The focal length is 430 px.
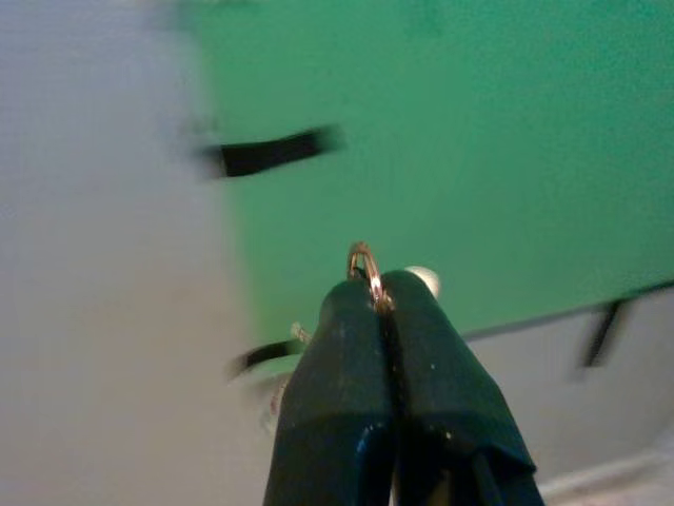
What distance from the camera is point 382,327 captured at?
76mm

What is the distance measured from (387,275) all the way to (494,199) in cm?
18.8

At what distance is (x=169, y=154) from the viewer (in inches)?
7.50

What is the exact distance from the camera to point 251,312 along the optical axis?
267mm

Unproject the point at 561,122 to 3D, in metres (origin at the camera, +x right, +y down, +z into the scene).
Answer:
(0.121, -0.072, 0.233)

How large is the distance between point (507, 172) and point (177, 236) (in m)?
0.187

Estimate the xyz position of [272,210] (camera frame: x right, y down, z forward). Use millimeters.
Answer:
(-36, -23, 222)

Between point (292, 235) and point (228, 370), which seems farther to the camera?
point (228, 370)

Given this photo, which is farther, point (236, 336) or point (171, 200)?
point (236, 336)

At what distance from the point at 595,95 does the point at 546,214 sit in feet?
0.258

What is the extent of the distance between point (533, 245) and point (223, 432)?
28.4cm

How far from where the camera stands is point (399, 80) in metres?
0.194

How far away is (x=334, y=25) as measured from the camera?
0.171 meters

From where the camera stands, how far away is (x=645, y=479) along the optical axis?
0.777 meters

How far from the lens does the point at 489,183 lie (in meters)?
0.248

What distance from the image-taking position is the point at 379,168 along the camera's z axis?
0.221 m

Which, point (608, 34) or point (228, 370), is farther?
point (228, 370)

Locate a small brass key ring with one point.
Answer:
[361, 260]
